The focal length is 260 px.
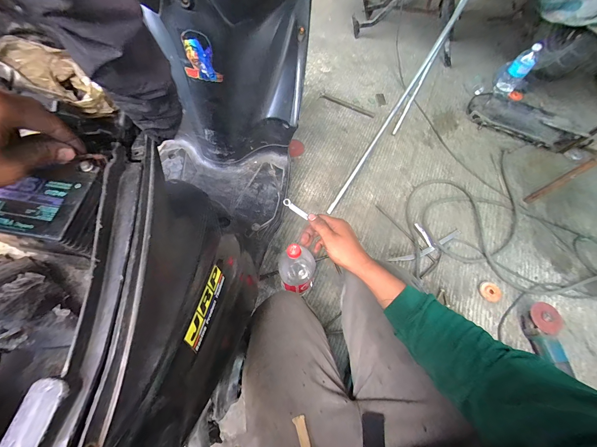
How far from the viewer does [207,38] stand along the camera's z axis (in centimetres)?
53.0

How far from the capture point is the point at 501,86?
1.309 meters

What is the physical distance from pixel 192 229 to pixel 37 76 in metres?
0.255

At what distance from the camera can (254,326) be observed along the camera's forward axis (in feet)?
1.831

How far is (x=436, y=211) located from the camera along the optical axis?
40.59 inches

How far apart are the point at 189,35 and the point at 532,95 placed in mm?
1745

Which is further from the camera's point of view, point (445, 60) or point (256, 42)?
point (445, 60)

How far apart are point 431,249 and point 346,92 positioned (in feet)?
2.898

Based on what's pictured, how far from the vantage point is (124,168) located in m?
0.298

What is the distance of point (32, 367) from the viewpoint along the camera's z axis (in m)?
0.248

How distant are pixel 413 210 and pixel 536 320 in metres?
0.498

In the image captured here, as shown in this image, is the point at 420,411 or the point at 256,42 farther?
the point at 256,42

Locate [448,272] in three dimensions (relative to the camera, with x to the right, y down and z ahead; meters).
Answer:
(0.523, 0.171, 0.915)

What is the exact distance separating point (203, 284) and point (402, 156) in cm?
107.2

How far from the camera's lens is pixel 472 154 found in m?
1.154

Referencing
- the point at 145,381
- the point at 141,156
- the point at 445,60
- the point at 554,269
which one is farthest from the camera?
the point at 445,60

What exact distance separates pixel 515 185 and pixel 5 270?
146.0 cm

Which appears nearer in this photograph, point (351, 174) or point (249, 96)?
point (249, 96)

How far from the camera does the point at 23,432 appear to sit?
0.170 meters

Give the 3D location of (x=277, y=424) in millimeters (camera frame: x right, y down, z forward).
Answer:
(-34, 325, 427)

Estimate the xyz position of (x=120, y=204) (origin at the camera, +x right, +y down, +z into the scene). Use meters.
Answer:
(-0.186, -0.020, 0.274)

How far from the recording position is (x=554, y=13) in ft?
3.351

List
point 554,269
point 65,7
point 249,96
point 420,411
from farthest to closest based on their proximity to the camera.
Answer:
point 554,269 → point 249,96 → point 420,411 → point 65,7
